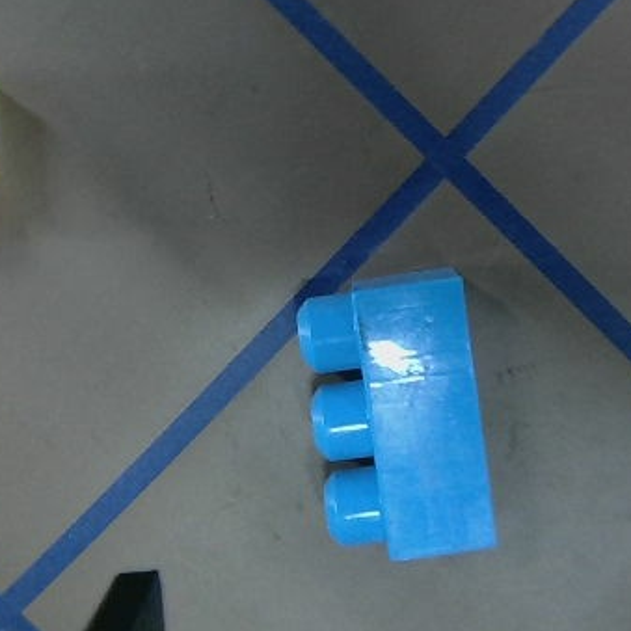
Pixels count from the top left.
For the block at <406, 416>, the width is 2.2 inches.
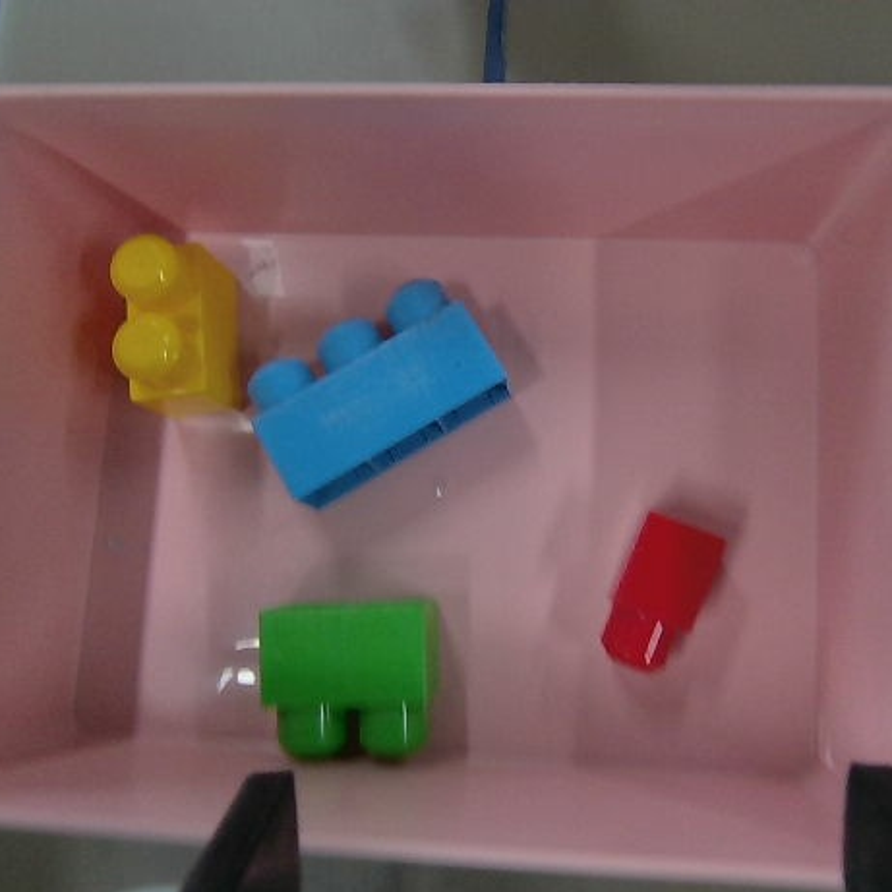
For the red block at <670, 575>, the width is 1.3 inches.
